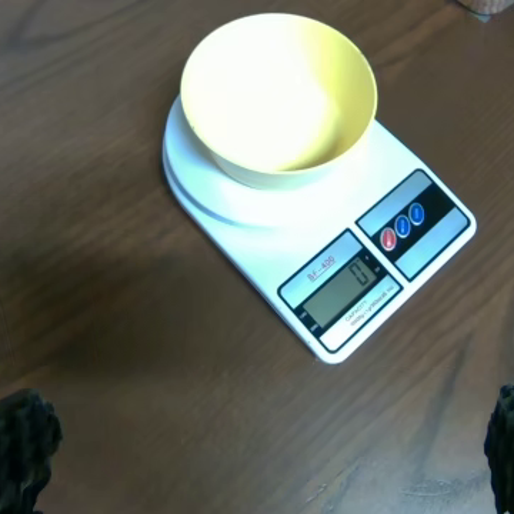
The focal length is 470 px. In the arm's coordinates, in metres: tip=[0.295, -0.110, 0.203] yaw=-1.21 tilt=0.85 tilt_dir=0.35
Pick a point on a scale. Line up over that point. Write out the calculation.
Scale: at (337, 244)
Where the gripper would land: (269, 438)
Offset right in the image ≈ 0.044 m
Offset up in the image ≈ 0.122 m
Image right, in the arm's axes = (cos(yaw), sin(yaw)) = (cos(-1.21), sin(-1.21)) = (0.353, -0.936)
Image up, in the arm's axes = (-sin(yaw), cos(yaw)) = (0.936, 0.353)
Move = offset right * image right + offset up * image up = 0.044 * (0.353, -0.936) + 0.122 * (0.936, 0.353) = (0.130, 0.002) m
New position = tip + move = (0.295, -0.110) + (0.130, 0.002) = (0.425, -0.108) m
Distance to move = sqrt(0.130^2 + 0.002^2) = 0.130 m
Lined up before moving (within 0.02 m)? 0.130 >= 0.02, so no
